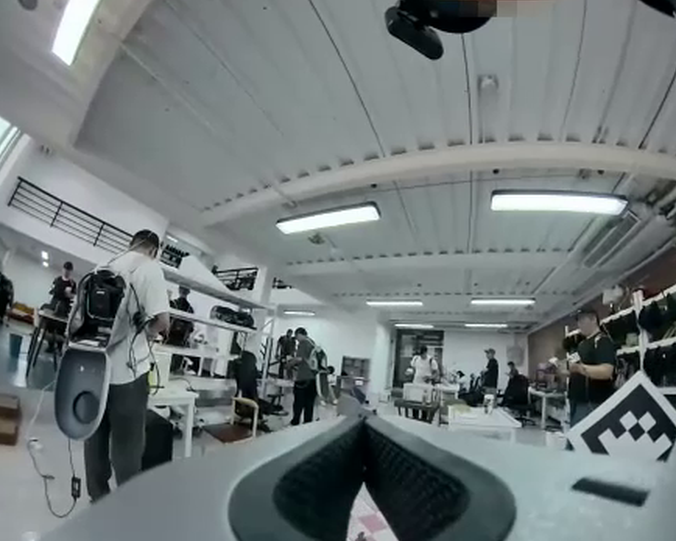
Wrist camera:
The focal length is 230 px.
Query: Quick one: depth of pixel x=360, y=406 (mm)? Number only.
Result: 2421
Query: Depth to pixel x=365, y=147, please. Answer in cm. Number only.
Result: 191.9
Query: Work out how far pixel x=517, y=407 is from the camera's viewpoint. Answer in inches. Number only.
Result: 155.1
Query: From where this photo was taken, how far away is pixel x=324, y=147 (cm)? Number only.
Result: 198.7
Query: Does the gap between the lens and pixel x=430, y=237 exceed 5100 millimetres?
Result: No.
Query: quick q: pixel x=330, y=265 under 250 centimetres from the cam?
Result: No.
